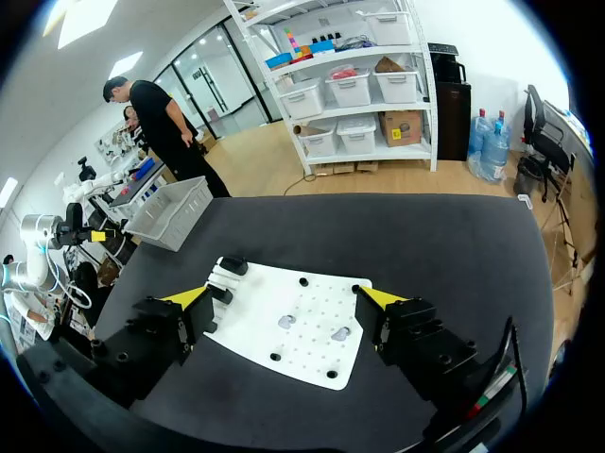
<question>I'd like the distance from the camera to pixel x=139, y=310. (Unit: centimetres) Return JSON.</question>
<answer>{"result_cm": 5.6}</answer>
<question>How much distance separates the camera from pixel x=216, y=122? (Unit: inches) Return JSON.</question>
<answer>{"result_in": 155.5}</answer>
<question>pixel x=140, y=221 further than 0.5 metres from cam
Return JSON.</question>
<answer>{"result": true}</answer>
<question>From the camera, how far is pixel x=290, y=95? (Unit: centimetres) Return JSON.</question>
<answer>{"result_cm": 121.4}</answer>
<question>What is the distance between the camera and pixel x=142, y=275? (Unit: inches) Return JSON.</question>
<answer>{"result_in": 19.1}</answer>
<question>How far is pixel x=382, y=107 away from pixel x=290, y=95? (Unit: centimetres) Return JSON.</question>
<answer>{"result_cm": 64.3}</answer>
